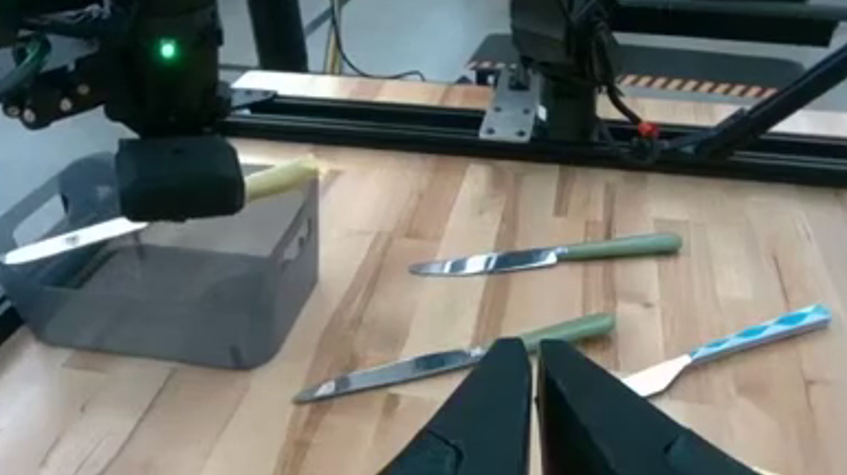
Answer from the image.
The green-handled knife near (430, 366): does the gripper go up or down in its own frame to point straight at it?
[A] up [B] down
B
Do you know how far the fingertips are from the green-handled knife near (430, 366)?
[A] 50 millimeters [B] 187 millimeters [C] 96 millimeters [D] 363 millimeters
D
